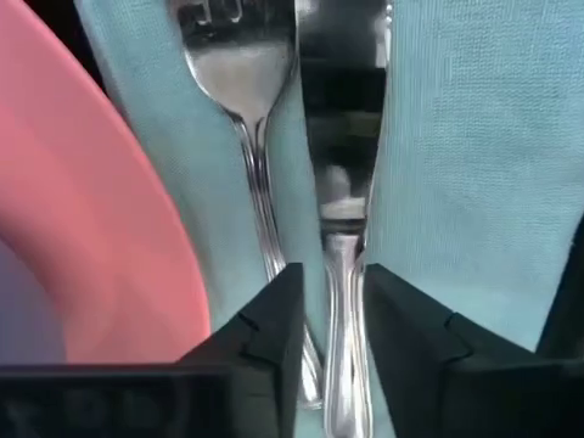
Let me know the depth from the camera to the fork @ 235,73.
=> 8.2 cm
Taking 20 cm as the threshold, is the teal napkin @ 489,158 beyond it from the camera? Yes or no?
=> no
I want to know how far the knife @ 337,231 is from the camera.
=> 10.3 cm
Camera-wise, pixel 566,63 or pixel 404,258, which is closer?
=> pixel 566,63
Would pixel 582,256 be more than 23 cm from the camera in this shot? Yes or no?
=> no
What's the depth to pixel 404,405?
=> 7.5 cm
